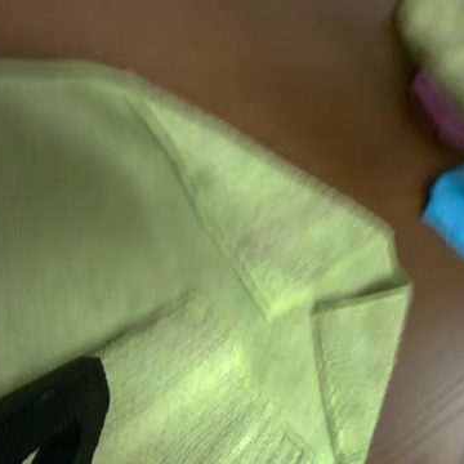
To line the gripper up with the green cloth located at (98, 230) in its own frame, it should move 10.6 centimetres to the left and 2.6 centimetres down.
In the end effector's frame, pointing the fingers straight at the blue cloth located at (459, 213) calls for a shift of 16.9 centimetres to the right and 10.0 centimetres down.
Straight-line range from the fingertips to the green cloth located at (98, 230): 17.2 centimetres.
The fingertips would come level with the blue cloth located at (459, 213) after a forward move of 32.6 centimetres.
